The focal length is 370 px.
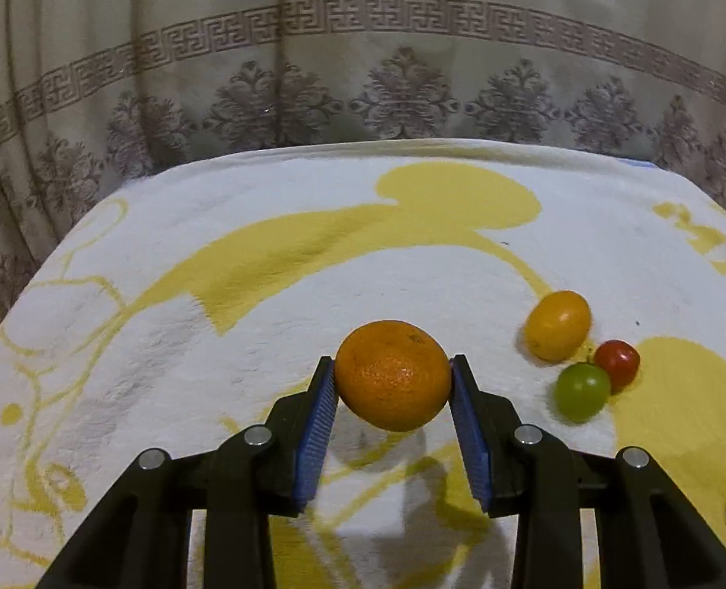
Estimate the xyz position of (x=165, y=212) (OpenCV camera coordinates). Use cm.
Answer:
(-18.5, -7.3, 29.8)

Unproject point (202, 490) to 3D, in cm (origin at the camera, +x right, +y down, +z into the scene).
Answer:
(-3.7, 4.4, 6.8)

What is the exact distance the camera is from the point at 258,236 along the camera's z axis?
0.864 ft

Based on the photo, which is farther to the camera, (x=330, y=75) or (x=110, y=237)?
(x=330, y=75)

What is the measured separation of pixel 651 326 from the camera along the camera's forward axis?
19.1 cm

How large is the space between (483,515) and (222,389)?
13.9cm

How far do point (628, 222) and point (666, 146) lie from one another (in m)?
0.35

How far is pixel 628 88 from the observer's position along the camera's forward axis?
0.36m

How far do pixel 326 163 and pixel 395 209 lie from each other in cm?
11.9

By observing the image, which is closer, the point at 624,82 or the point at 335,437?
the point at 335,437

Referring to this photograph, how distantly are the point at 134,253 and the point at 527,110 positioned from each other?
486 millimetres

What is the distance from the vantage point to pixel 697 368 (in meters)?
0.16

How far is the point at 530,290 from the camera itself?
22.5cm

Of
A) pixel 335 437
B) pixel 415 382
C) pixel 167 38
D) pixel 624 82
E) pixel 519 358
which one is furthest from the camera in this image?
pixel 624 82

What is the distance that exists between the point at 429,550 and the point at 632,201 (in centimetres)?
36.2

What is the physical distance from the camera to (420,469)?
14.9 centimetres

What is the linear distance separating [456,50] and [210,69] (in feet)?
1.00

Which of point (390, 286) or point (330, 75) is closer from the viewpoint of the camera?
point (390, 286)

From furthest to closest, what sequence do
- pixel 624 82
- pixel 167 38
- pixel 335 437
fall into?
pixel 624 82, pixel 167 38, pixel 335 437

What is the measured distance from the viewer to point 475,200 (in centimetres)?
30.8

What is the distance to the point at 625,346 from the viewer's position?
0.16 metres

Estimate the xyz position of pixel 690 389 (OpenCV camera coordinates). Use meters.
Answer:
(0.199, 0.064, 0.151)

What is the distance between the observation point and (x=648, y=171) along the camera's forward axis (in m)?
0.34
